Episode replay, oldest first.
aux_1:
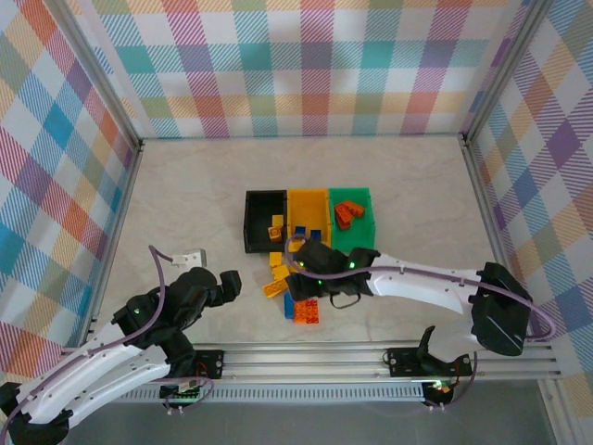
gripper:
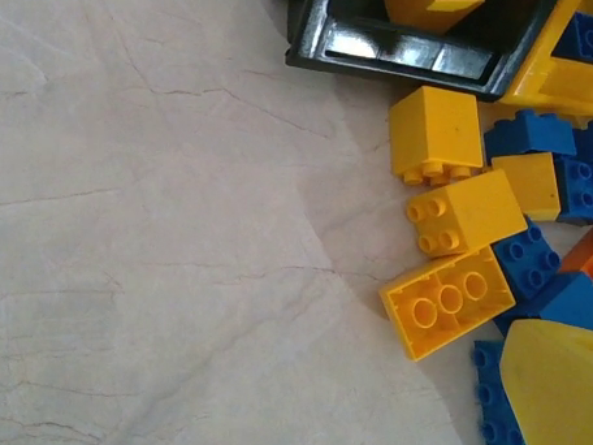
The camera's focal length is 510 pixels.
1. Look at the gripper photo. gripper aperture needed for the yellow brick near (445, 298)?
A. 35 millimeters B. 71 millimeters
A.
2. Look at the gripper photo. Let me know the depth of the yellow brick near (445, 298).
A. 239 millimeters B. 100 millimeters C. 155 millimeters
A.
